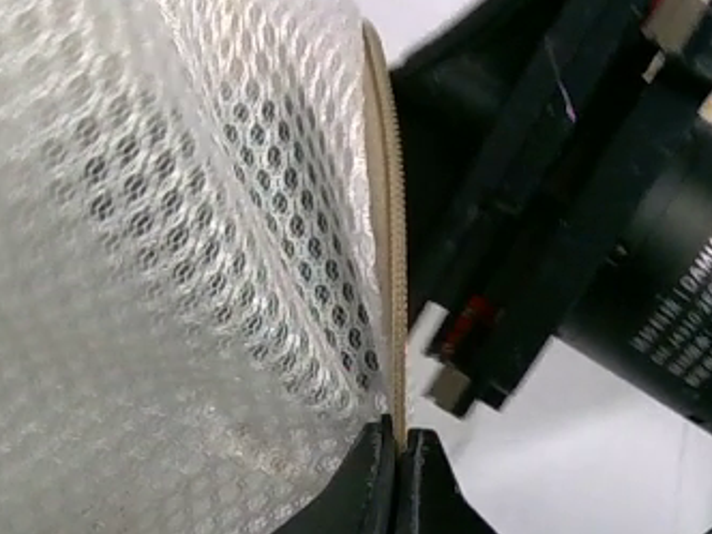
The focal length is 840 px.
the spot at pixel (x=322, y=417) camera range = 161 mm
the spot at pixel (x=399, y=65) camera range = 147 mm
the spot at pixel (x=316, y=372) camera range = 160 mm
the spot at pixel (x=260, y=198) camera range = 163 mm
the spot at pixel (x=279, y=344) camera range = 161 mm
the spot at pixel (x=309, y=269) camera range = 162 mm
